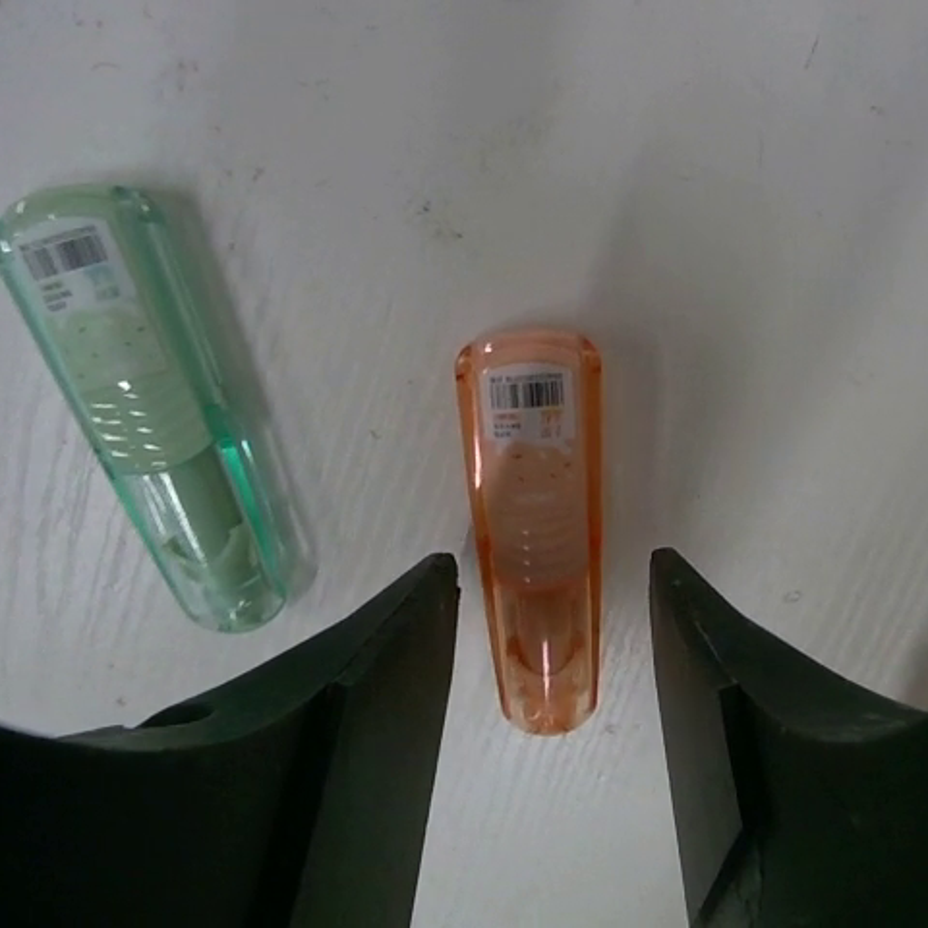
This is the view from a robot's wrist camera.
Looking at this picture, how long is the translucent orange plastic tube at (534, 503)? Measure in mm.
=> Roughly 83 millimeters.
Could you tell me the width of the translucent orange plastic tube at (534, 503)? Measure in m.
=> Roughly 0.025 meters.
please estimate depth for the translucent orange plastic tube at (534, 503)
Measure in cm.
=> Roughly 14.3 centimeters.
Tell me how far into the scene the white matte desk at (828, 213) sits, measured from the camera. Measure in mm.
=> Roughly 145 millimeters.
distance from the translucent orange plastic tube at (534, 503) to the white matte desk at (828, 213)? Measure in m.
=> Roughly 0.078 meters.
